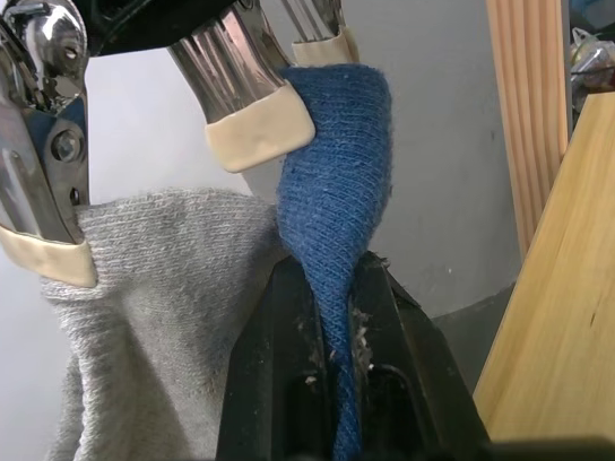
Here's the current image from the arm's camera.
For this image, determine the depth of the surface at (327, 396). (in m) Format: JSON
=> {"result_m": 0.061}
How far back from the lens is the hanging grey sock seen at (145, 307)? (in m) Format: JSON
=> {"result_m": 0.081}
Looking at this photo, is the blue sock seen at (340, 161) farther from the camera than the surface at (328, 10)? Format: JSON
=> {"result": false}
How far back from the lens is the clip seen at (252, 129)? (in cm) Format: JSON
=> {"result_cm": 8.0}
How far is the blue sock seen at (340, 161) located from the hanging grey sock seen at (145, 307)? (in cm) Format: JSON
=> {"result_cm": 4.5}
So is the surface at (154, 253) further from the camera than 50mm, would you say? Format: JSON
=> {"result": true}
